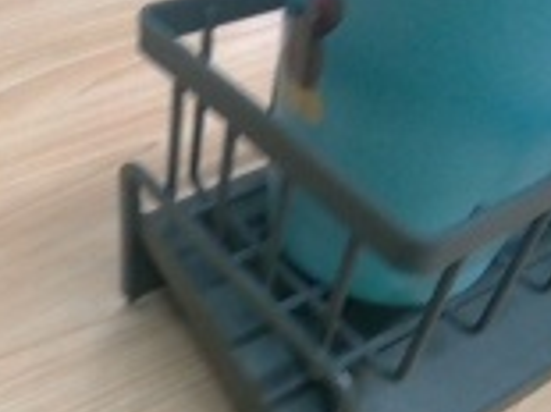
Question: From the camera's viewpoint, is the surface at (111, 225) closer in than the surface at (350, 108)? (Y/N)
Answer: N

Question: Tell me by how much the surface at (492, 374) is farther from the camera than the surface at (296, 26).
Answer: 6.1cm

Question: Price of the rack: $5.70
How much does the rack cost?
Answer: The rack costs $5.70.

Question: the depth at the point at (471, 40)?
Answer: 14.4cm

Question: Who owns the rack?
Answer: The photo can't tell me that.

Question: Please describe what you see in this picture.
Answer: A dark grey rack with rails and slats stands on a light wood-grain surface. Inside it is a rounded teal object with a small patch of dark and yellow markings near one side. The picture is a little blurry, and the top of the teal object is out of view.

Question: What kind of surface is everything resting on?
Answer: A light wood-grain surface

